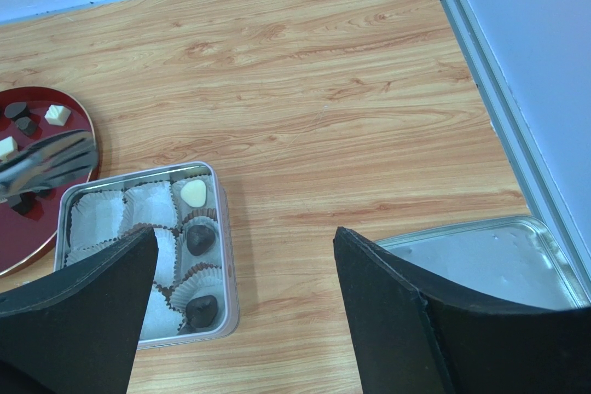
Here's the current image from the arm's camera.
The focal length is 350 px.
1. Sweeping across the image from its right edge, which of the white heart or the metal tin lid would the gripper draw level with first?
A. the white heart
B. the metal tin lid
B
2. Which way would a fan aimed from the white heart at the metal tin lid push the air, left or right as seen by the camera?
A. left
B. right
B
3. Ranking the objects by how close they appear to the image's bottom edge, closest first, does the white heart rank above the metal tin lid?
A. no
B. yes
A
